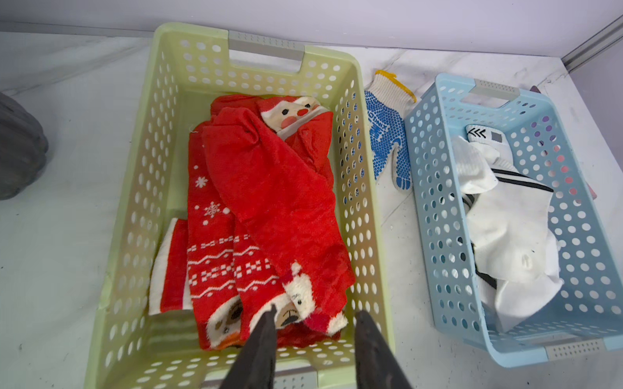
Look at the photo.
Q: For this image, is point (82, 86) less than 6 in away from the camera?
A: nope
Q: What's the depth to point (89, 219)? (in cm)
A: 26.3
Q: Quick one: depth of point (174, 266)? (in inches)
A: 9.7
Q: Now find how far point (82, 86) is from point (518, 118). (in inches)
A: 23.2
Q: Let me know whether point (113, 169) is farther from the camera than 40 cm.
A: nope
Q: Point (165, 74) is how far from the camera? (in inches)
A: 10.2
